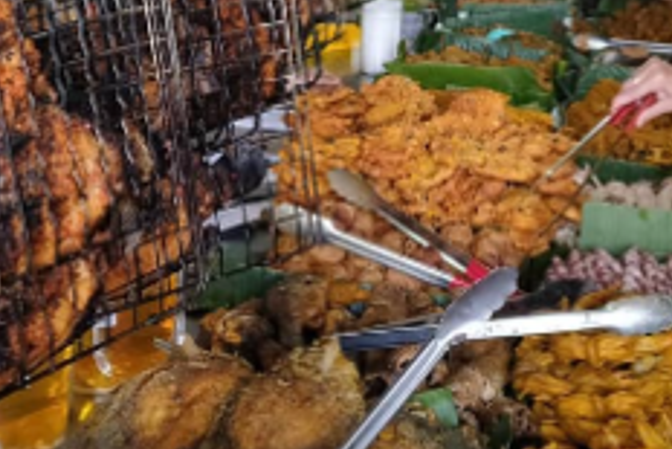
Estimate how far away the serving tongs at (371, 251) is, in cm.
196.5
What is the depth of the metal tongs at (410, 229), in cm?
221.1
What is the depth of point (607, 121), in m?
2.71
